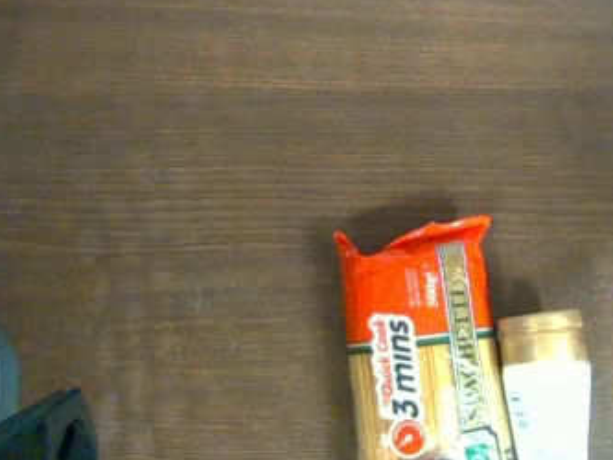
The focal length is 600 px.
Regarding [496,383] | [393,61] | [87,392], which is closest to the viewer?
[496,383]

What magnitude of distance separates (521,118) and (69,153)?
29.5 centimetres

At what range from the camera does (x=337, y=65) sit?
402 mm

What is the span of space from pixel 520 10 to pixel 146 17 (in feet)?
0.85

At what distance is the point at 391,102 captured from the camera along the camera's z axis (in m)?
0.39

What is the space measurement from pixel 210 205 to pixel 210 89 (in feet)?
0.26

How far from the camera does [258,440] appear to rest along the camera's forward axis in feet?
1.16

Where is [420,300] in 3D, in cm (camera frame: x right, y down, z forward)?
(6.4, 3.9, 32.7)

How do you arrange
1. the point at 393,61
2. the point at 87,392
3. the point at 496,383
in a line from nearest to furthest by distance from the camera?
1. the point at 496,383
2. the point at 87,392
3. the point at 393,61

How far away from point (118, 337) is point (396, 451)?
17.5cm

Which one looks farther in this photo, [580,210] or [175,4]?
[175,4]

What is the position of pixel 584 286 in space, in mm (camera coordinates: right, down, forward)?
(176, 36, 358)

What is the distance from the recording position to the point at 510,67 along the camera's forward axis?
39.3 cm

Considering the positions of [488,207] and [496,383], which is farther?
[488,207]

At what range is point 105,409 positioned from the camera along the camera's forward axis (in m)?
0.36

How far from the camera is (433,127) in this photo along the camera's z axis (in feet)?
1.27

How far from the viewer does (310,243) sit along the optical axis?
37.7 centimetres

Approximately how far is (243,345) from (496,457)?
0.16 m

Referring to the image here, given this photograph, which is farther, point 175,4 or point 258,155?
point 175,4

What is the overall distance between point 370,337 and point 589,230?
0.16m

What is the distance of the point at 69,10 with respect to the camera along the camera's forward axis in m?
0.42

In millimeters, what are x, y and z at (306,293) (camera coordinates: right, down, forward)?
(1, 38, 370)

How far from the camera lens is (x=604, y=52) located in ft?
1.28
